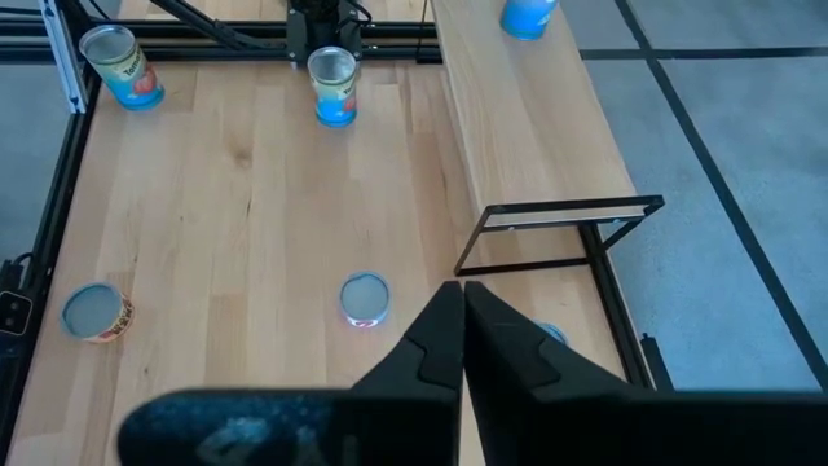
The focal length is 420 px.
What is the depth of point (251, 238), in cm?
57.1
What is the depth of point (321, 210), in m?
0.60
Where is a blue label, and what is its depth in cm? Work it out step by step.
Pixel: (524, 26)
Edges: (501, 20), (549, 20)
Span in the image = 549 - 501 = 48 px
Real span ≈ 6.6 cm
Depth = focal length × real span / span in the image = 420 × 6.6 / 48 = 57.8 cm
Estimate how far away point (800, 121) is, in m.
2.00
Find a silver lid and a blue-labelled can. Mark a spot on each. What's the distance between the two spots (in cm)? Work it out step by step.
Silver lid: at (331, 62), depth ≈ 60.1 cm
Blue-labelled can: at (110, 49), depth ≈ 56.8 cm
Gap across the image ≈ 29.9 cm
Depth gap = 60.1 - 56.8 = 3.3 cm
Total distance = √(gap across the image² + depth gap²) = √(29.9² + 3.3²) = 30.1 cm
